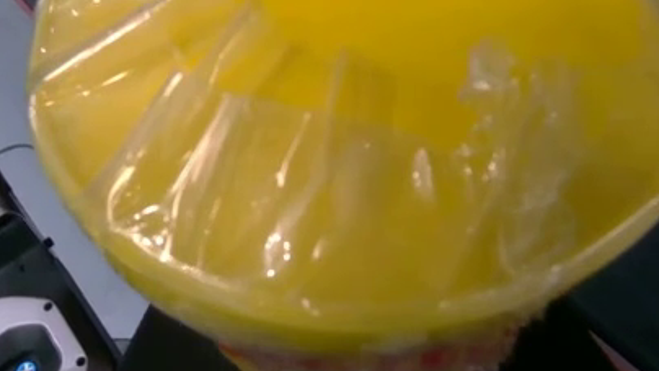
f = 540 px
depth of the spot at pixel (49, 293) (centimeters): 46.0
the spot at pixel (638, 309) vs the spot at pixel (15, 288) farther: spot at pixel (15, 288)
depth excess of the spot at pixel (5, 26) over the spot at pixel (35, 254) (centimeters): 120.2
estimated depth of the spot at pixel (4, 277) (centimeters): 47.0
